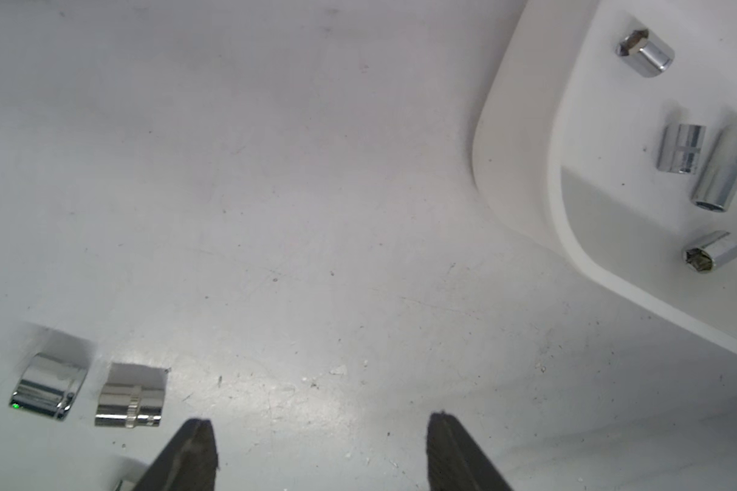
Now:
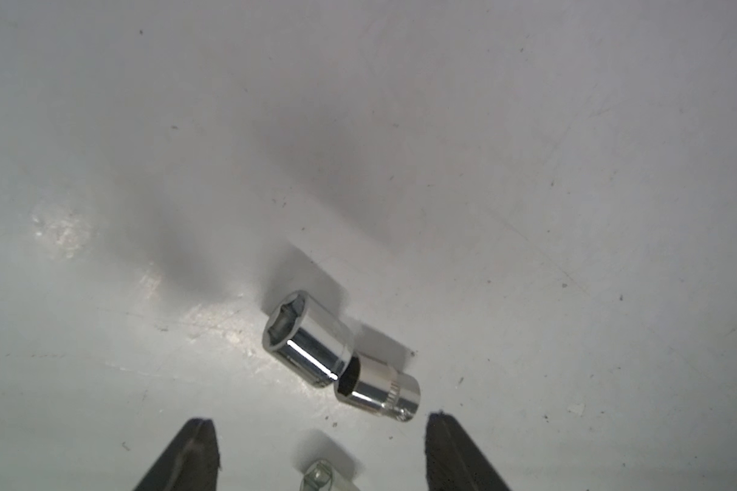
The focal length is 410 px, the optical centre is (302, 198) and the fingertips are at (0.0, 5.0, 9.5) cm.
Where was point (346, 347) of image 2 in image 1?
[74, 383]
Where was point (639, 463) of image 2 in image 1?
[426, 397]
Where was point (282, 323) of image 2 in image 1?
[20, 381]
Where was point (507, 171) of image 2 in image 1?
[179, 214]
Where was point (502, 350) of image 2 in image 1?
[244, 344]
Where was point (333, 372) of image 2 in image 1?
[64, 404]
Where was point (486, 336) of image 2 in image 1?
[224, 338]
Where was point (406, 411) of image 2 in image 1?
[150, 416]
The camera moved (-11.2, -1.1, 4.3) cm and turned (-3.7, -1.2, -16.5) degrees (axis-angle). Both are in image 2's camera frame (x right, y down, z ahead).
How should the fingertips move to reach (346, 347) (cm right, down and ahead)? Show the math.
Match in image 1: (74, 383)
Lens distortion: small
Without the rotation = (74, 383) rotated by (3.7, 1.2, 16.5) degrees = (52, 282)
Parallax in x = 52 - 346 = -294 px
Pixels from centre = 52 - 302 = -250 px
Depth = (focal length * move right - pixels from centre * move ahead) / parallax = (410 * (-11.2) - (-250) * 4.3) / (-294) = (-4592 - (-1075)) / (-294) = -3517 / (-294) = 12.0 cm
Right of the camera ~ 1.3 cm
Down from the camera ~ 4.1 cm
From the fingertips = (right, down, depth) - fingertips = (1.3, 4.1, 12.0) - (0.0, 5.0, 9.5) = (1.3, -0.9, 2.5) cm
If I closed now, would that point be between the fingertips? no
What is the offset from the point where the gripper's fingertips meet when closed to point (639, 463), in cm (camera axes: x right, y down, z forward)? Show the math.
Match in image 1: (426, 397)
Lens distortion: small
Without the rotation = (426, 397) rotated by (3.7, 1.2, 16.5) degrees = (375, 394)
Parallax in x = 375 - 639 = -264 px
Pixels from centre = 375 - 302 = 73 px
Depth = (focal length * move right - pixels from centre * move ahead) / parallax = (410 * (-11.2) - 73 * 4.3) / (-264) = (-4592 - 313.9) / (-264) = -4905.9 / (-264) = 18.6 cm
Right of the camera ~ 15.3 cm
Down from the camera ~ 11.3 cm
From the fingertips = (right, down, depth) - fingertips = (15.3, 11.3, 18.6) - (0.0, 5.0, 9.5) = (15.3, 6.3, 9.1) cm
If I closed now, would that point be between the fingertips? no
